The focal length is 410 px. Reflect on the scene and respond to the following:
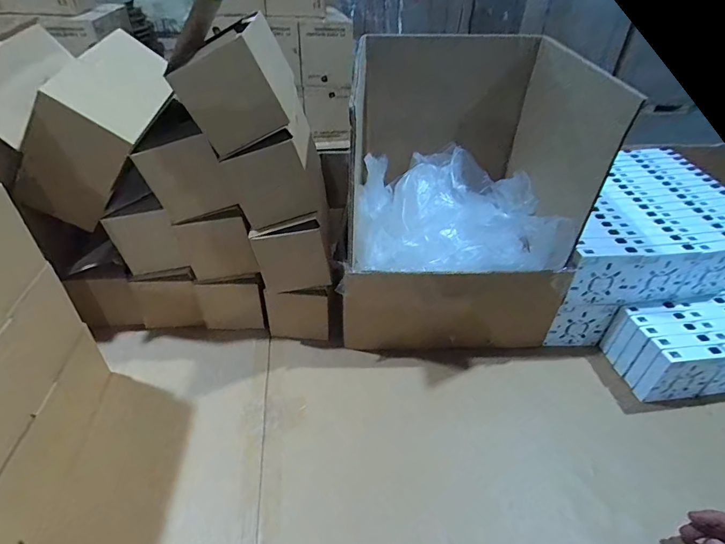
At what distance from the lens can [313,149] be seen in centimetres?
63.3

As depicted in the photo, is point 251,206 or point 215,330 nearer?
point 251,206

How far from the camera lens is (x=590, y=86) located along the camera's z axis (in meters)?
0.506

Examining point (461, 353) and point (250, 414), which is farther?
point (461, 353)

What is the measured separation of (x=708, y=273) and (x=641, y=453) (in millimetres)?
278

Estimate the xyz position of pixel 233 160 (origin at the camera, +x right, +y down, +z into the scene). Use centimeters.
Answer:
(-14.8, -12.8, 46.6)

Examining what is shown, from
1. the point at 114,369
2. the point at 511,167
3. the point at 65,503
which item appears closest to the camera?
the point at 65,503

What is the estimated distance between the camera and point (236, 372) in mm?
573

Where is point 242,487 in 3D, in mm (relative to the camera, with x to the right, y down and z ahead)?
(-133, 239, 449)

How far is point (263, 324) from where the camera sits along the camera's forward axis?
61.9 cm

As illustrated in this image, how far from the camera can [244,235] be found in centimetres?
52.7

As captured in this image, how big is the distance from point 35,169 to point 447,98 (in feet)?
1.909

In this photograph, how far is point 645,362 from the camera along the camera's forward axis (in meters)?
0.541

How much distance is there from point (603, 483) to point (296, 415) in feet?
1.229

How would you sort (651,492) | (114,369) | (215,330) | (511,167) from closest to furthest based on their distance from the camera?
(651,492) → (114,369) → (215,330) → (511,167)

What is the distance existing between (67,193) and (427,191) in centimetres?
47.3

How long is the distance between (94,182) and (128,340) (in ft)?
0.788

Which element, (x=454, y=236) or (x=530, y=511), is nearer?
(x=530, y=511)

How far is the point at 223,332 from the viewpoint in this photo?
0.622 metres

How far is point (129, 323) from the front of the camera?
1.988 feet

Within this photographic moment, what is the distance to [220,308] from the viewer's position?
1.978ft

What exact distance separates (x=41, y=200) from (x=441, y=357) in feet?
1.873

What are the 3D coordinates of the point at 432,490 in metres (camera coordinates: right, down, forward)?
(0.081, 0.251, 0.466)
